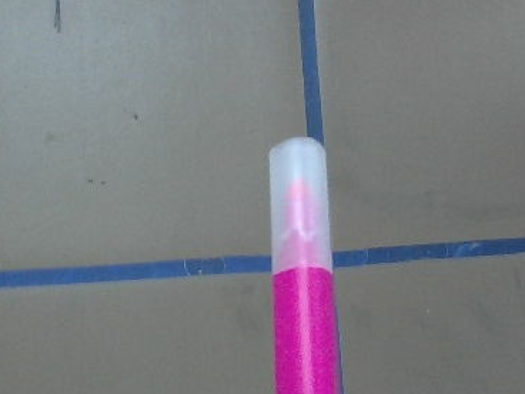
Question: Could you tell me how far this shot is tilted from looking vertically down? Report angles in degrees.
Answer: ~10 deg

